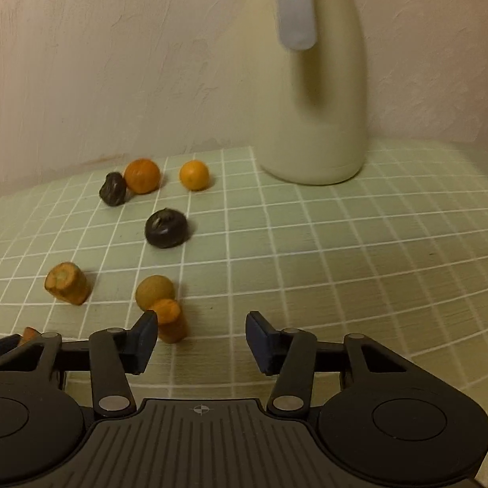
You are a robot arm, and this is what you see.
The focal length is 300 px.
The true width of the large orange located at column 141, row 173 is 4.0 centimetres.
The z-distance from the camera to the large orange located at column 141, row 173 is 32.5 centimetres.
